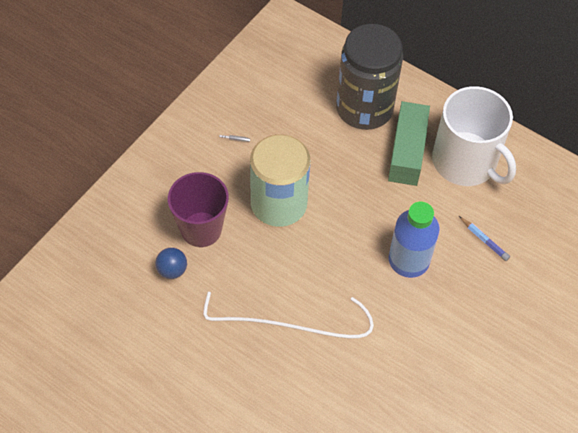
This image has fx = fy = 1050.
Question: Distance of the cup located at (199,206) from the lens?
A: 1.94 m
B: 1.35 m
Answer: B

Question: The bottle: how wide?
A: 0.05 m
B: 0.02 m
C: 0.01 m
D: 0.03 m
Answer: A

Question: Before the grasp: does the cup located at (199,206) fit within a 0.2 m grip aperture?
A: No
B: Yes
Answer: B

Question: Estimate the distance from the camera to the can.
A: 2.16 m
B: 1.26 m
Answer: B

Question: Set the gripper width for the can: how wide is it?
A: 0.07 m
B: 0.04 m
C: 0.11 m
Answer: A

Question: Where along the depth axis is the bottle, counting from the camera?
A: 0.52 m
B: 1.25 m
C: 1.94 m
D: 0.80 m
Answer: B

